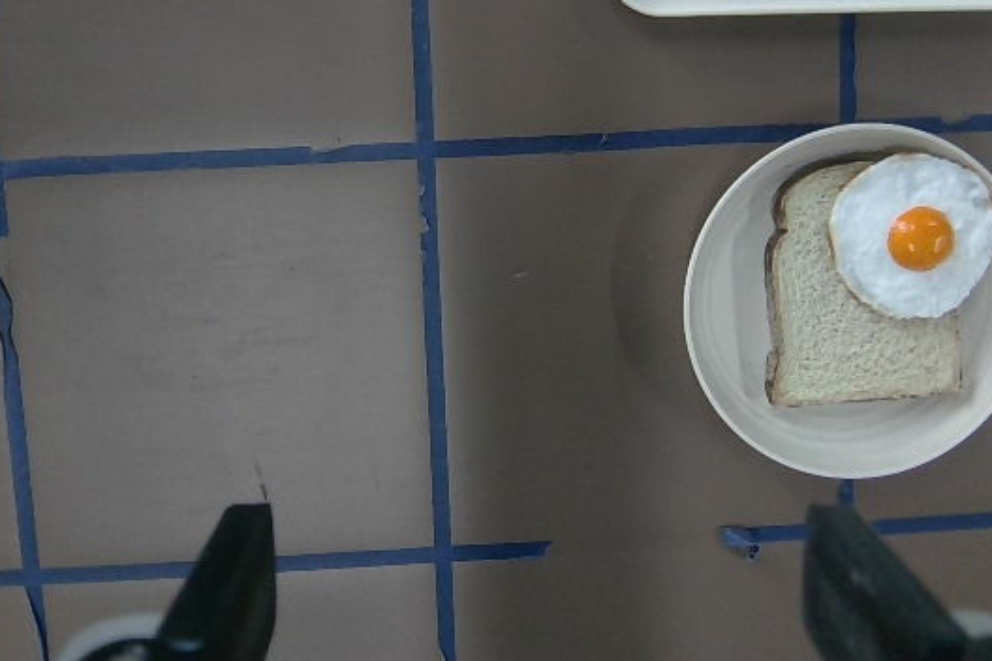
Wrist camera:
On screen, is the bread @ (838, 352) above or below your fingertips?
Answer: above
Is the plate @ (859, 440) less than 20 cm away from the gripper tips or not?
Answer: no
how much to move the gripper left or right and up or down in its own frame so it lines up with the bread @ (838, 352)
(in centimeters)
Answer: right: 19.4 cm; down: 5.7 cm
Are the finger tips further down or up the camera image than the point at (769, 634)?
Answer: up
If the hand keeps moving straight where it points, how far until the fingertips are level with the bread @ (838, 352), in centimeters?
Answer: ~32.5 cm
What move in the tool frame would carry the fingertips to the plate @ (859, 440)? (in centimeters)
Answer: right: 21.2 cm; down: 11.1 cm; forward: 33.2 cm
